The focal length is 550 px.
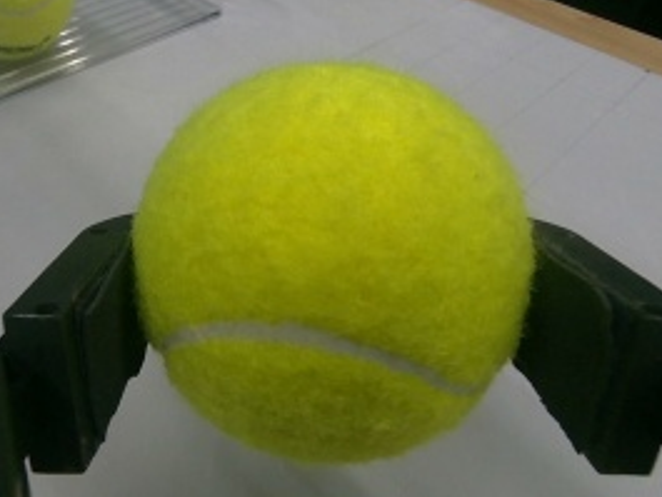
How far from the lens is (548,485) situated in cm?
15.2

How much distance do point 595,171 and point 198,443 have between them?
0.669 ft

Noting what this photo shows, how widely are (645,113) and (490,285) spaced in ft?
0.892

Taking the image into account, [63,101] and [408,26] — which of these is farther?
[408,26]

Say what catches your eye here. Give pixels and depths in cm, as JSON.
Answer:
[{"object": "tennis ball", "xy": [333, 260], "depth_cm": 5.8}]

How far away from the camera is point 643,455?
0.078 meters

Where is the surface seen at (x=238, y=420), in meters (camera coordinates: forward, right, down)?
(0.070, -0.012, 0.022)

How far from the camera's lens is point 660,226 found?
0.230 m

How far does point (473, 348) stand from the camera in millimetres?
67

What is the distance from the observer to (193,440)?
5.76 inches

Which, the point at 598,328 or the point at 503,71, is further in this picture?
the point at 503,71

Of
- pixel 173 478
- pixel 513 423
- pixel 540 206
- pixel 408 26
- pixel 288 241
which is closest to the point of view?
pixel 288 241

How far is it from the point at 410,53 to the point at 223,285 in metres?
0.276

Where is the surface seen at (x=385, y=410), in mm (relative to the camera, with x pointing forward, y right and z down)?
(66, 6, 19)

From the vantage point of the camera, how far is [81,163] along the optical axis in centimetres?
21.5

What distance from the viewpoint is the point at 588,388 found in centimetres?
7.9

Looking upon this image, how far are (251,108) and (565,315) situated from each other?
2.17 inches

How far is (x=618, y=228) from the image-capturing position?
22.6 cm
